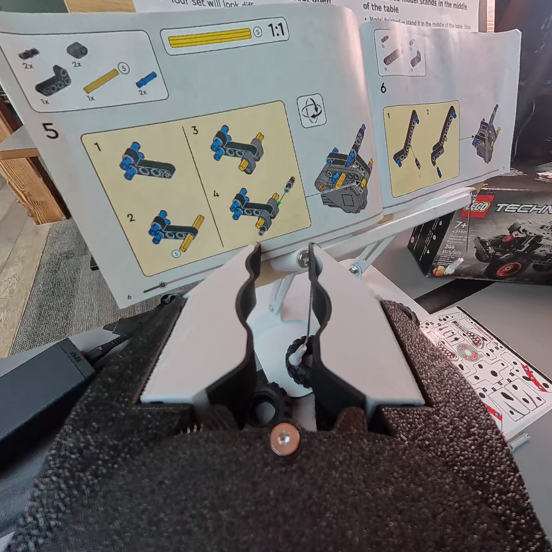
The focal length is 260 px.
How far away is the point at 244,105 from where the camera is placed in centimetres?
13.5

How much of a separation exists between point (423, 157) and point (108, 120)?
216mm

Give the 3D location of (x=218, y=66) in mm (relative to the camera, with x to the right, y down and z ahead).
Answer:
(-28, -105, 129)

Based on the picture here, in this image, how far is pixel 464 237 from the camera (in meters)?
0.33

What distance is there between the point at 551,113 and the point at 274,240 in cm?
79.7

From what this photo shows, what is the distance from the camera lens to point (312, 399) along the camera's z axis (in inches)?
10.19

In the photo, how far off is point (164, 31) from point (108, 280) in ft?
0.39

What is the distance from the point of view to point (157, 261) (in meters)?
0.14

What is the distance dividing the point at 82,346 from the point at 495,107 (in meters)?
0.51

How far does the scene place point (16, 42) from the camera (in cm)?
10.3

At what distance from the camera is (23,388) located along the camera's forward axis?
25.3 cm

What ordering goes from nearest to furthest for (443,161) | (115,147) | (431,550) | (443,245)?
(431,550) → (115,147) → (443,161) → (443,245)

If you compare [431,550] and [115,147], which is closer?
[431,550]

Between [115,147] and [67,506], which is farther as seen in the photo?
[115,147]

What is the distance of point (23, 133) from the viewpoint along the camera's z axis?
124.3 centimetres

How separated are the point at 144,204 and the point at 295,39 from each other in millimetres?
121

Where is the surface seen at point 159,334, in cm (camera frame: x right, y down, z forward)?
(-3.6, 1.8, 8.2)

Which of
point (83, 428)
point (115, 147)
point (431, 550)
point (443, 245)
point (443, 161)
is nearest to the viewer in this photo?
point (431, 550)

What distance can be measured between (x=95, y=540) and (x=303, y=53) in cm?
19.7

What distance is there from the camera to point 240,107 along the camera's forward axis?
135 millimetres

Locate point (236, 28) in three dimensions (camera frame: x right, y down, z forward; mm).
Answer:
(-19, -124, 129)

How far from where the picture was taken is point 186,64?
0.407ft

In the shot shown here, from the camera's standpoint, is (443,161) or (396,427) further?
(443,161)
